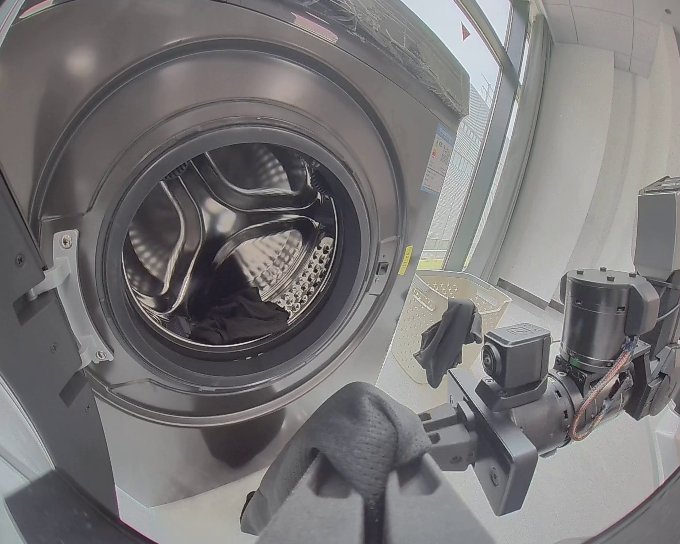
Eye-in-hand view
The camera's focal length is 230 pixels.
Can you tell me whether the spot at pixel (218, 421) or the spot at pixel (320, 227) is closer to the camera? -> the spot at pixel (218, 421)
need distance the spot at pixel (314, 332) to the spot at pixel (320, 227) -> about 32.2 cm
What's the depth of the spot at pixel (479, 142) in this frame? -> about 152.3 cm
Need depth of the spot at pixel (314, 332) from the camera. -> about 36.5 cm
From the camera's point of view, is the spot at pixel (215, 278) more than 40 cm away? -> yes
